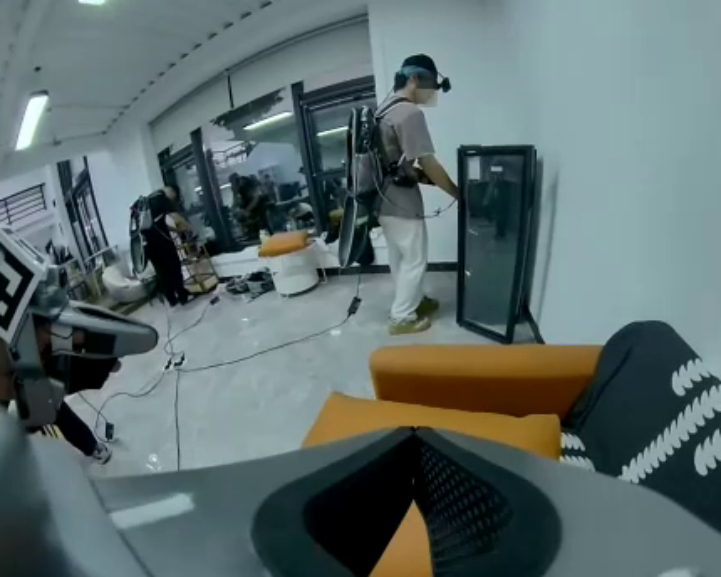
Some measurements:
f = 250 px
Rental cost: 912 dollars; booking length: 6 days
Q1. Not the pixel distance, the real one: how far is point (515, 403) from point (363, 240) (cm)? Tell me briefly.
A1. approx 111.7cm

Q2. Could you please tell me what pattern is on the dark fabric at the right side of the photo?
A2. White, braid-like stripes

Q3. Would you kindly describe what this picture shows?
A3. It shows a bright room with white walls where people wearing backpacks are working, seen from just behind a grey gripper in the foreground.

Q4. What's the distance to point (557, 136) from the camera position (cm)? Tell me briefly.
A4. Looks like 78.1cm.

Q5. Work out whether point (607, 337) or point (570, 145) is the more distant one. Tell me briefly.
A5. point (570, 145)

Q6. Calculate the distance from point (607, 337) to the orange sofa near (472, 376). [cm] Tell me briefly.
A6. 46.1cm

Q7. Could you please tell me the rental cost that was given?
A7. 912 dollars

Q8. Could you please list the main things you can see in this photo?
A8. I can see two people wearing backpacks, an orange seat, a dark-framed glass panel, windows, cables on the floor and parts of grippers.

